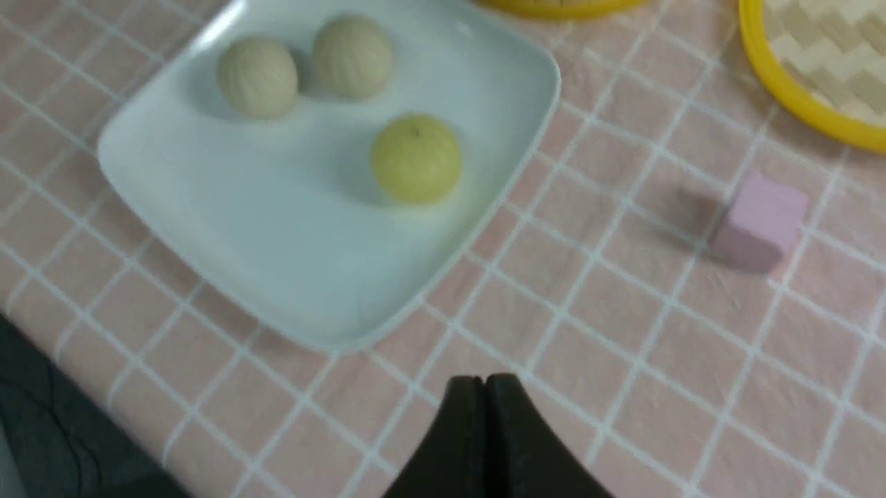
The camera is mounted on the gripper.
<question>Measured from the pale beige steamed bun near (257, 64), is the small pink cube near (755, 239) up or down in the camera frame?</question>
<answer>down</answer>
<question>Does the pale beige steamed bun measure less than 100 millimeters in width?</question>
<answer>yes</answer>
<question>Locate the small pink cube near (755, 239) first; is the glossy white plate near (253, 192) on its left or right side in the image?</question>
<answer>left</answer>
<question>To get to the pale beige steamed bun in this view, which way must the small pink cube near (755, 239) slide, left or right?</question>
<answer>left</answer>
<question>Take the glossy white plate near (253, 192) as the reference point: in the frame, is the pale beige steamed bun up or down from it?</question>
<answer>up</answer>
